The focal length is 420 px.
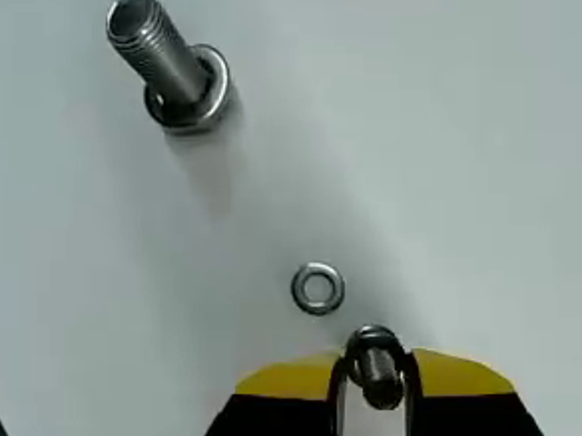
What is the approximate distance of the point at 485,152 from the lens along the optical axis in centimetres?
15.3

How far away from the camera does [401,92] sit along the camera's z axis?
0.16 metres

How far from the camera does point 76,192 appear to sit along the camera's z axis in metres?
0.17

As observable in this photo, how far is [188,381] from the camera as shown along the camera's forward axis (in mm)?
157

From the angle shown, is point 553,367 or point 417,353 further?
point 553,367

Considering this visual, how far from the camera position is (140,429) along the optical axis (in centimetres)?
15.7

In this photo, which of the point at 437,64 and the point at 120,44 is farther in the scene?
the point at 437,64

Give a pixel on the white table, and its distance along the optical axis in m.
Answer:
(551, 52), 0.154 m

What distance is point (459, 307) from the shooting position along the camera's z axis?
0.481 ft

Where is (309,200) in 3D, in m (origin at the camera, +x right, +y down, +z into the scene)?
(0.007, -0.007, 0.160)

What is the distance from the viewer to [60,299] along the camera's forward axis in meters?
0.17

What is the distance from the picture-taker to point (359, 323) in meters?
0.15

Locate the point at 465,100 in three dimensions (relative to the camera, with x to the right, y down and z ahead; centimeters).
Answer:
(7.1, -4.8, 15.7)

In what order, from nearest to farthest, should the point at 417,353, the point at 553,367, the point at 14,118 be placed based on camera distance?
the point at 417,353
the point at 553,367
the point at 14,118

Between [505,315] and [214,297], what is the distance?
112 mm

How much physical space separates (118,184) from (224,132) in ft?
0.17

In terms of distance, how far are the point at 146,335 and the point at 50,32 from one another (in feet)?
0.55

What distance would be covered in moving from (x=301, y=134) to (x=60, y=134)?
0.390 feet
